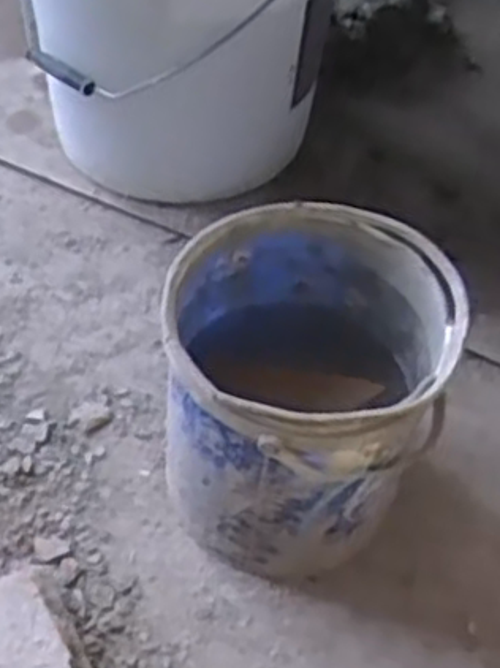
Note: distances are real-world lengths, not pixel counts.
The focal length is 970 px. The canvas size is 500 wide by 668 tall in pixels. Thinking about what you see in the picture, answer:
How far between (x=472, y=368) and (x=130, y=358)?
27.1 centimetres

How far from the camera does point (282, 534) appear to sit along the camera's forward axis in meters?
0.63

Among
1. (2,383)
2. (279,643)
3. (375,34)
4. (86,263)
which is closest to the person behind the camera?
(279,643)

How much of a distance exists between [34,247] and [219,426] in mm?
356

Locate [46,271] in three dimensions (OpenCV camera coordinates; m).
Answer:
(-0.177, -0.054, 0.830)

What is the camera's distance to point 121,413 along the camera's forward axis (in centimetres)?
74.7

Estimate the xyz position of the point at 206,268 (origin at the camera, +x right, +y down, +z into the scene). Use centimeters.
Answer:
(-2.9, -4.3, 63.3)

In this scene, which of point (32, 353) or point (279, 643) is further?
point (32, 353)

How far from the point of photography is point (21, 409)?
0.74 meters

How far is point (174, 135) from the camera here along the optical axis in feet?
2.63

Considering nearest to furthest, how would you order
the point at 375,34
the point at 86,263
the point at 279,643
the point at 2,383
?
1. the point at 279,643
2. the point at 2,383
3. the point at 86,263
4. the point at 375,34

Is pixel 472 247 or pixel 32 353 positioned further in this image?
pixel 472 247

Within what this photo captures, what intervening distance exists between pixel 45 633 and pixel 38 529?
0.350ft

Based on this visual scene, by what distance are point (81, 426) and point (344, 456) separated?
25.6cm

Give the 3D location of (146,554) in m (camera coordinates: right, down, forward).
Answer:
(-0.073, 0.152, 0.680)

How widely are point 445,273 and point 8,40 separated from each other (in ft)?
2.07

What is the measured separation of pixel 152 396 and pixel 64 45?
11.58 inches

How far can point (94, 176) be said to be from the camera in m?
0.88

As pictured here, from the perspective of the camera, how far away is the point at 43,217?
865 mm

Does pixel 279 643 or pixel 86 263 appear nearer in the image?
pixel 279 643

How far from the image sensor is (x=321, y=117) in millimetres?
946

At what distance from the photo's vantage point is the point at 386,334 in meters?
0.68

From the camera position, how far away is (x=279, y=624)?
661mm
